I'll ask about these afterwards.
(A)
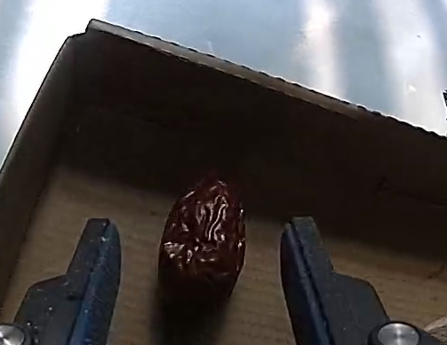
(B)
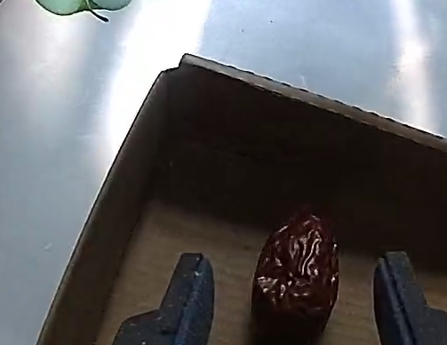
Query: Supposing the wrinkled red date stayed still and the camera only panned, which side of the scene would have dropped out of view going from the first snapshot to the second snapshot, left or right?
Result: Right
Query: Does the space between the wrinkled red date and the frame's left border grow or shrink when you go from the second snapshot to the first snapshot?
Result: Shrink
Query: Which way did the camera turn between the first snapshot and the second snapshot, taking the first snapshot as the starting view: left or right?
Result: Left
